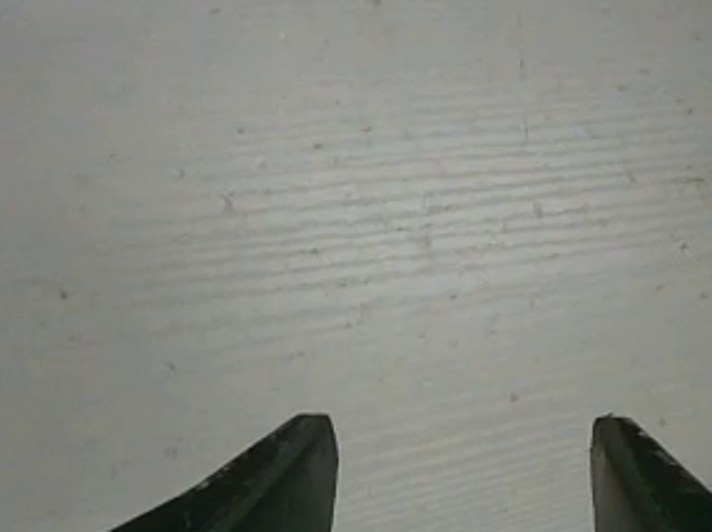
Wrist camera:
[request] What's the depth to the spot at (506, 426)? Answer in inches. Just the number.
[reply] 9.9
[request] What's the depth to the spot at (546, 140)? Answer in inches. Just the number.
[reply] 10.5
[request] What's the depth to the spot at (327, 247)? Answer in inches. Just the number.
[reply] 9.8
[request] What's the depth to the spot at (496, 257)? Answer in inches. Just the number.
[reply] 10.1
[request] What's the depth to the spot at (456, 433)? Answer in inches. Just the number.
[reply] 9.8
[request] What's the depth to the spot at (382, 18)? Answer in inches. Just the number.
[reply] 10.3
